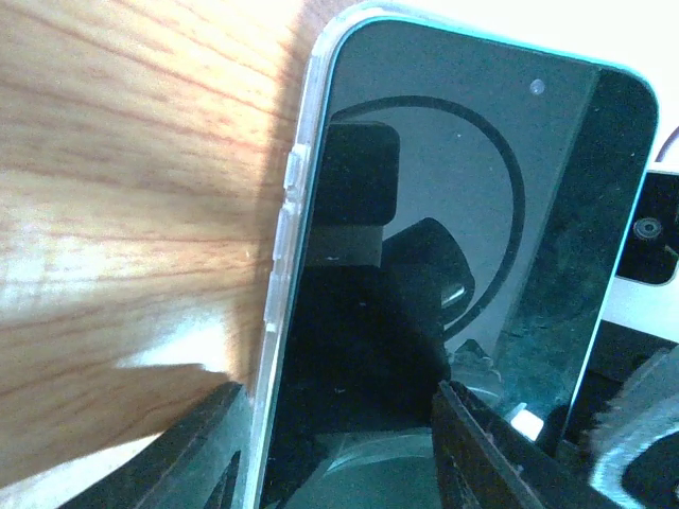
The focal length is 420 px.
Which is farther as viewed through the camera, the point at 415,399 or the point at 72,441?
the point at 415,399

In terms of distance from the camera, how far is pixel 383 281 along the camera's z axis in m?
0.107

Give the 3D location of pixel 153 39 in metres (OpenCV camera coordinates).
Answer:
(-0.026, -0.031, 0.058)

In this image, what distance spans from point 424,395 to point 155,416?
7.5 cm

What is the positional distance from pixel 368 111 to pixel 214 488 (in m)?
0.083

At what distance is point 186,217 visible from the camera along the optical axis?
7.1 cm

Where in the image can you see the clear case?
(284,244)

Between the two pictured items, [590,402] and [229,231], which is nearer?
[229,231]

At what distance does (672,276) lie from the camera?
154 mm

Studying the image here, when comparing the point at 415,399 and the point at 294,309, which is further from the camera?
the point at 415,399

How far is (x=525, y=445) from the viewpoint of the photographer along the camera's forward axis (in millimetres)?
63

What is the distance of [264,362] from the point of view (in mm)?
101

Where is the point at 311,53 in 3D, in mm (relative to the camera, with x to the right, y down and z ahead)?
(-5, -44, 91)

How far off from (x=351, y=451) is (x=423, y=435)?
0.024 metres

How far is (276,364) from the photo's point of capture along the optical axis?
0.329 feet

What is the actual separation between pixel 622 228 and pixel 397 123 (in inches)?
3.61

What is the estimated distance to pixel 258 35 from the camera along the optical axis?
76mm

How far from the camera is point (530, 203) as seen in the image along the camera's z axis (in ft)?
0.397
